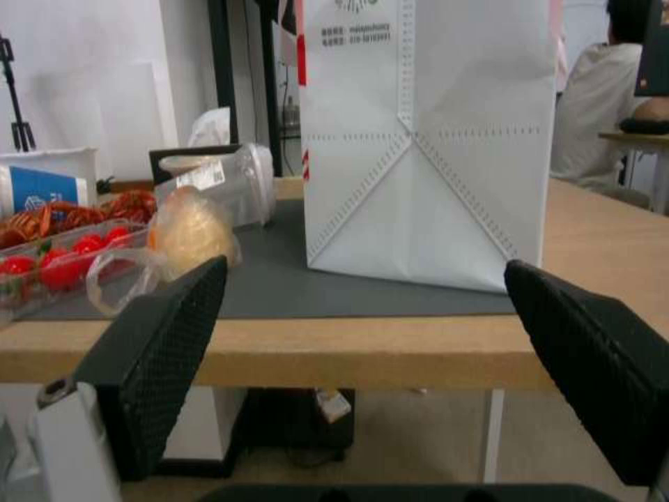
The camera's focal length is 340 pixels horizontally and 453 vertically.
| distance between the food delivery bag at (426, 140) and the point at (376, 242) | 7.1 cm |
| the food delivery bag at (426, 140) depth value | 25.1 cm |
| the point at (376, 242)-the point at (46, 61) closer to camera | The point at (376, 242) |
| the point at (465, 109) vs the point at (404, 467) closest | The point at (465, 109) |
